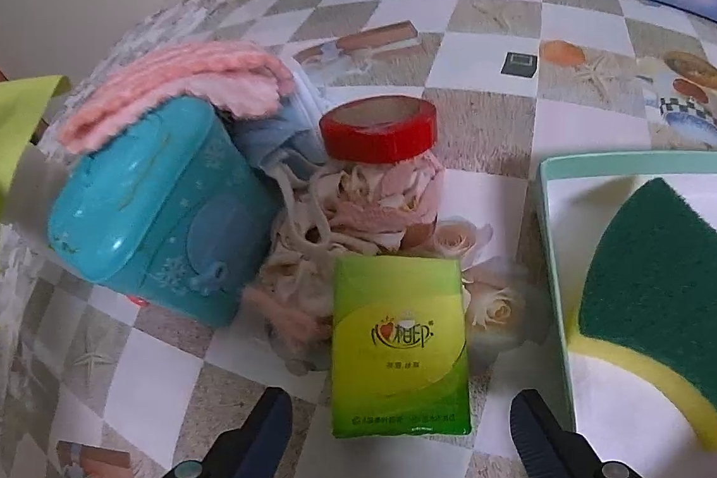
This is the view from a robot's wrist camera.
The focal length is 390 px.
To make the centring error on the green-and-yellow scouring sponge worse, should the camera be rotated right or left? Answer: left
If things can only be pushed leftward in the camera's view, which of the green tissue packet at x=399, y=347 or the green-and-yellow scouring sponge should be pushed to widen the gap between them? Answer: the green tissue packet
First claim: the red lid is closer to the camera than the green-and-yellow scouring sponge. Second claim: the green-and-yellow scouring sponge is closer to the camera than the red lid. Which should be rejected, the first claim or the second claim? Answer: the first claim
If the screen darkens row by row starting at the bottom, which of the red lid or the green-and-yellow scouring sponge goes dark first? Answer: the green-and-yellow scouring sponge
Would the red lid need a longer hook than the green-and-yellow scouring sponge to pull it in to the camera? Answer: yes
